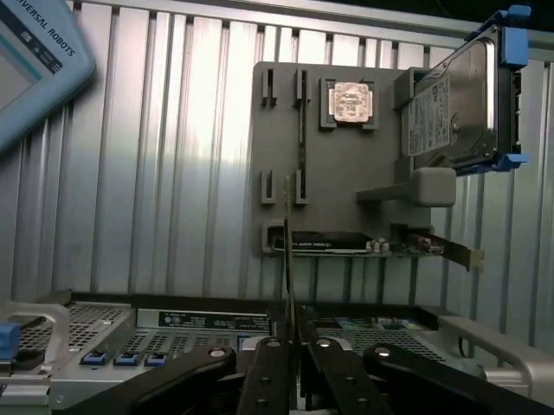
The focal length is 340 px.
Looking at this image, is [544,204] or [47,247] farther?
[544,204]

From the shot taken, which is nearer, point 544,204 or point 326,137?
point 326,137

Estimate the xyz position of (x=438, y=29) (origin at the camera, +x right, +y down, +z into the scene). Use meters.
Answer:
(0.195, -0.219, 0.405)

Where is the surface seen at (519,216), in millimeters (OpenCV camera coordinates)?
(300, 6, 415)

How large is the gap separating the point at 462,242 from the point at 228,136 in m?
0.304

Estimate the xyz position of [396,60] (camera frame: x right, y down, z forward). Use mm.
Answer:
(143, -179, 400)

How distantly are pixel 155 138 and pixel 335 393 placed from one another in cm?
34.6

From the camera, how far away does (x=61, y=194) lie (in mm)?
356

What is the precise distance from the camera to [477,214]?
0.409m

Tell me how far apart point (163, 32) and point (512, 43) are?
329 mm

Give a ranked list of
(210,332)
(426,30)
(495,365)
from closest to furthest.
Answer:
(495,365) → (210,332) → (426,30)

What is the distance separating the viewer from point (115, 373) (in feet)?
0.724

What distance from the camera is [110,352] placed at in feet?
0.878

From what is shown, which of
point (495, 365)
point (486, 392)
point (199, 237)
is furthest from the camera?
point (199, 237)

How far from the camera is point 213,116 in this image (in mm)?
375

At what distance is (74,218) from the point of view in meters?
0.357

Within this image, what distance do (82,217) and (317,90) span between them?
11.32 inches

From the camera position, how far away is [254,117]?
14.66 inches

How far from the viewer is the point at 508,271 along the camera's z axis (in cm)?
41.1

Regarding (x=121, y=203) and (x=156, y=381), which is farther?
(x=121, y=203)

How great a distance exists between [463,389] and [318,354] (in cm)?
3.8

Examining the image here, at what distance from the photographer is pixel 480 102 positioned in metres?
0.253

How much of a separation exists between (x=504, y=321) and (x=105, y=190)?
487 millimetres
